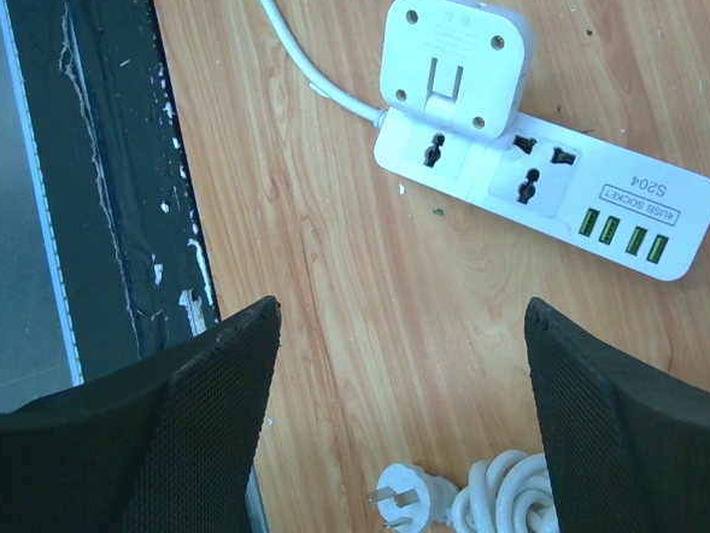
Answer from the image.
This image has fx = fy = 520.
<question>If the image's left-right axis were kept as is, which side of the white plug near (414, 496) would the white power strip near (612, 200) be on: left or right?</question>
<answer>right</answer>
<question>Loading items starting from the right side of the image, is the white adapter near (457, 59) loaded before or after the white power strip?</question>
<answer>after</answer>
